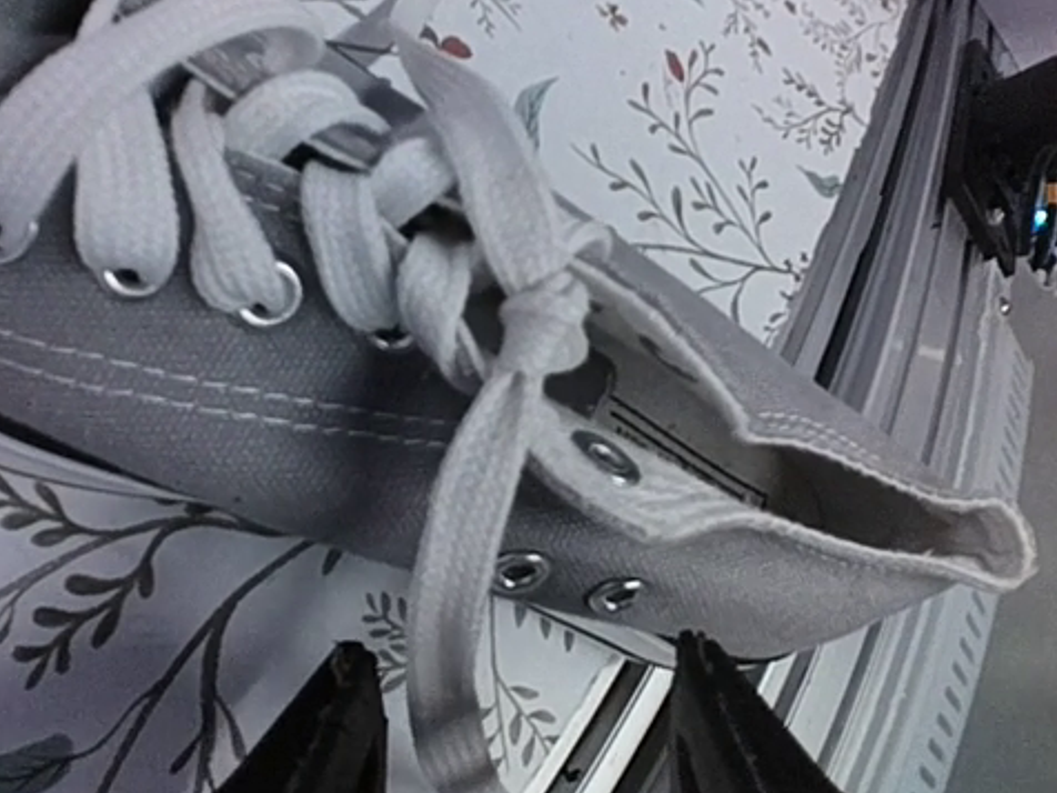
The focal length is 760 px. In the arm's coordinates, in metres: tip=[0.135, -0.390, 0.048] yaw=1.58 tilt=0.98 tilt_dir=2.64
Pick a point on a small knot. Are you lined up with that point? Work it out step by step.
Small knot: at (545, 318)
Spot straight below the gripper: (395, 647)
Gap right in the picture ~ -0.017 m, after correcting for the viewing angle (in raw pixels, the point is right of the landing spot)
Gap up in the picture ~ 0.040 m
Picture right, in the arm's axes = (cos(yaw), sin(yaw)) = (cos(1.58), sin(1.58)) = (-0.009, 1.000)
Picture up, in the arm's axes = (-sin(yaw), cos(yaw)) = (-1.000, -0.009)
Move = gap right * picture right + gap up * picture up = -0.017 * (-0.009, 1.000) + 0.040 * (-1.000, -0.009) = (-0.040, -0.017) m
Target = tip + move = (0.135, -0.390) + (-0.040, -0.017) = (0.095, -0.407) m
Length of the move = sqrt((-0.040)**2 + (-0.017)**2) = 0.043 m
Lined up (within 0.02 m)? 0.043 >= 0.02, so no
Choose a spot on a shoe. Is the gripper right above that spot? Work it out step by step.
Shoe: at (347, 334)
Spot straight below the gripper: (395, 647)
Gap right in the picture ~ -0.031 m
Gap up in the picture ~ 0.042 m
Picture right, in the arm's axes = (cos(yaw), sin(yaw)) = (cos(1.58), sin(1.58)) = (-0.009, 1.000)
Picture up, in the arm's axes = (-sin(yaw), cos(yaw)) = (-1.000, -0.009)
Move = gap right * picture right + gap up * picture up = -0.031 * (-0.009, 1.000) + 0.042 * (-1.000, -0.009) = (-0.042, -0.031) m
Target = tip + move = (0.135, -0.390) + (-0.042, -0.031) = (0.093, -0.421) m
Length of the move = sqrt((-0.042)**2 + (-0.031)**2) = 0.052 m
Lined up (within 0.02 m)? 0.052 >= 0.02, so no
